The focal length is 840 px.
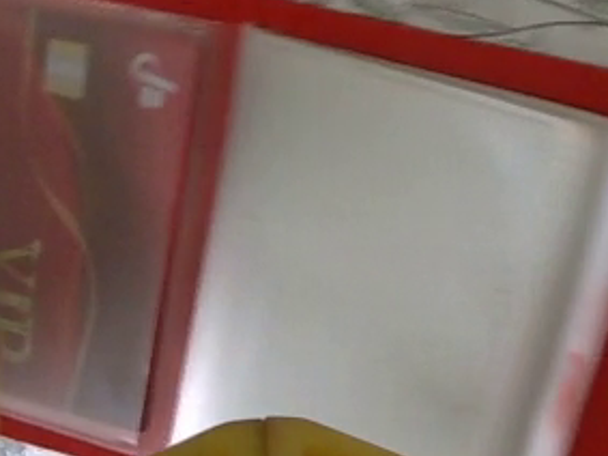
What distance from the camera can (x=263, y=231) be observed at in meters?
0.17

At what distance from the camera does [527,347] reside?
0.480ft

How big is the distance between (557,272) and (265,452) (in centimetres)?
7.5

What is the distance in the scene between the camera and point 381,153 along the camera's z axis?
15.1 centimetres

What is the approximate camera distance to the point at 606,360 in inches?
5.42

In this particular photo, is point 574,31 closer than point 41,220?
Yes

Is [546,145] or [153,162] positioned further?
[153,162]

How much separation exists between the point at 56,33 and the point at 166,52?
0.074 ft

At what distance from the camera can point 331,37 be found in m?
0.15

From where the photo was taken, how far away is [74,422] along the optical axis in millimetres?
186

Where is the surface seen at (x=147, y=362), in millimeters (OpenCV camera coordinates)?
(-33, 28, 177)

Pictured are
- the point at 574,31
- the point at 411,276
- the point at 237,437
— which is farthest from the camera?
the point at 411,276

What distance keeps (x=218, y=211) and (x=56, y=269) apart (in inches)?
1.43

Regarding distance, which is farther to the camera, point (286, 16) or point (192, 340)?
point (192, 340)

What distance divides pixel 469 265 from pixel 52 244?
8.4 centimetres

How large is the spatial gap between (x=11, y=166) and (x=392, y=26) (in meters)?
0.08

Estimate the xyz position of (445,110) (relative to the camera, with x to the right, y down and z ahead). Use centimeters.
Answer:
(2.4, -2.0, 14.3)

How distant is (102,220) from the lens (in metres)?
0.17

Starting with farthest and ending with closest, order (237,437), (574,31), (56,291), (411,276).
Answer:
(56,291) > (411,276) > (574,31) > (237,437)

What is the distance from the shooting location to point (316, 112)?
0.15 m

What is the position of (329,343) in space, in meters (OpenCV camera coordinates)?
(0.005, 0.022, 0.165)

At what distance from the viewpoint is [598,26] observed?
5.17 inches

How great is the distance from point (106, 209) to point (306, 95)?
0.05 metres
